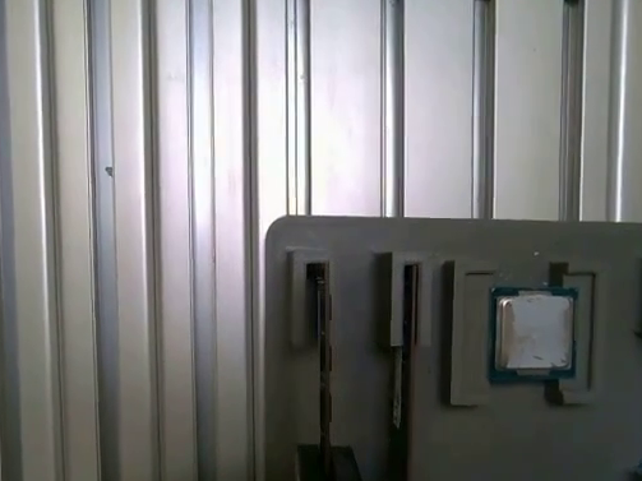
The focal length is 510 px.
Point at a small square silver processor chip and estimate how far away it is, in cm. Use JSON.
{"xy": [535, 319], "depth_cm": 19.6}
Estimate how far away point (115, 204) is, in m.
0.201
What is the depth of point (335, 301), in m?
0.199
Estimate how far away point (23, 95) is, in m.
0.196
